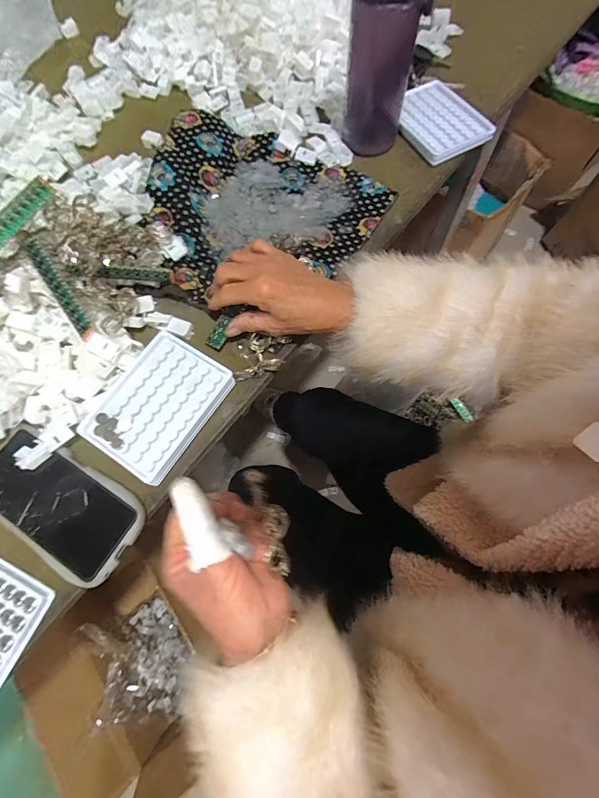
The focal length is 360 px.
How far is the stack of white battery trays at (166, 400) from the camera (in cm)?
36.8
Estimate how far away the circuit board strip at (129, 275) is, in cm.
40.2
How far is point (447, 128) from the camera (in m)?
0.480
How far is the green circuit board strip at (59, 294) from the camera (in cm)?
36.7
